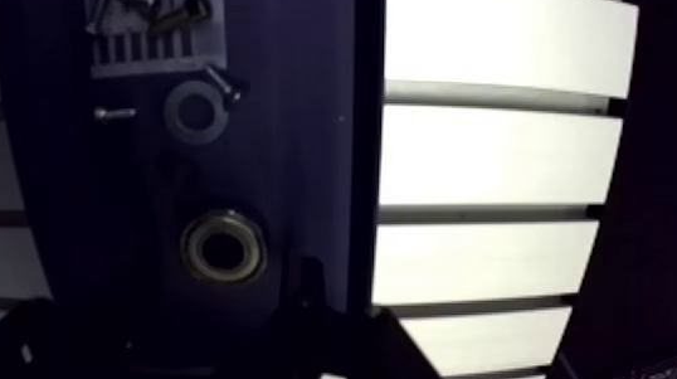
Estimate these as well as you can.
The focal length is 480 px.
Which is further off, pixel (344, 275) or pixel (154, 105)?
[A] pixel (154, 105) [B] pixel (344, 275)
B
I'm trying to figure out if pixel (340, 92) or pixel (271, 297) is closer to the camera. Which?
[A] pixel (340, 92) [B] pixel (271, 297)
A
How far does pixel (327, 29) sit from pixel (576, 88)?
[A] 10.3 centimeters [B] 4.7 centimeters [C] 2.2 centimeters [D] 1.0 centimeters
A
At what distance from the camera does pixel (576, 88) appear?
[A] 9.2 centimeters [B] 17.6 centimeters
B
Pixel (327, 29) is how far from the camera?
[A] 7.9 centimeters [B] 15.6 centimeters [C] 4.0 centimeters
B
How far is pixel (224, 203) from me, looking through this camera?
[A] 17.9 centimeters [B] 10.1 centimeters
A
